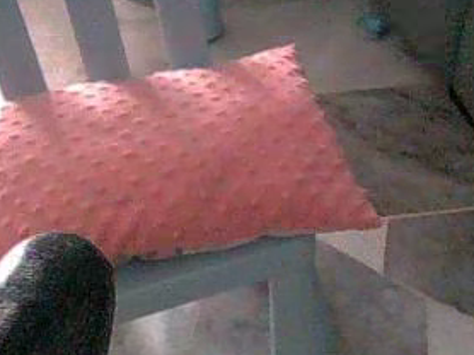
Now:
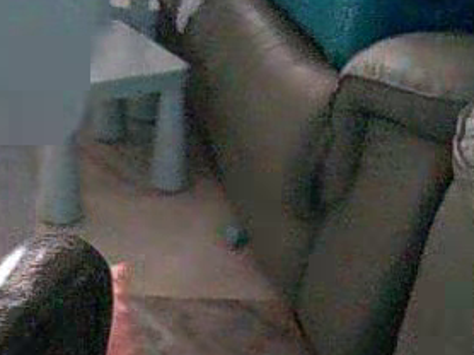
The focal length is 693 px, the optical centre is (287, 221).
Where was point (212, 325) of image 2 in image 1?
[369, 114]
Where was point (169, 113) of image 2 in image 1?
out of view
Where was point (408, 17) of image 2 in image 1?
out of view
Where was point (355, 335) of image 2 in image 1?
out of view
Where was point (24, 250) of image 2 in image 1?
on the gripper
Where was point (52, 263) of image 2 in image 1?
on the gripper
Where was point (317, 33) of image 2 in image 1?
out of view
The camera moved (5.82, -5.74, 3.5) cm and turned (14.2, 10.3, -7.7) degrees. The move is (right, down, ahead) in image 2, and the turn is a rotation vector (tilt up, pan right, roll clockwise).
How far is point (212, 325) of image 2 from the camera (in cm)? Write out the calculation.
In image 1: (369, 114)
Lens distortion: small
With the camera's turn undone = (369, 114) rotated by (-14.2, -10.3, 7.7) degrees = (245, 290)
Shift in y = 290 − 325 = -35 px
Pixels from centre = 290 − 221 = 69 px
Depth = (focal length × move down − pixels from centre × move ahead) / shift = (693 × (-5.74) − 69 × 3.5) / (-35) = (-3977.82 − 241.5) / (-35) = -4219.32 / (-35) = 120.6 cm
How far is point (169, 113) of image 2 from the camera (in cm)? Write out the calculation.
In image 1: out of view, so can't triangulate
Estimated depth ≈ 142.3 cm
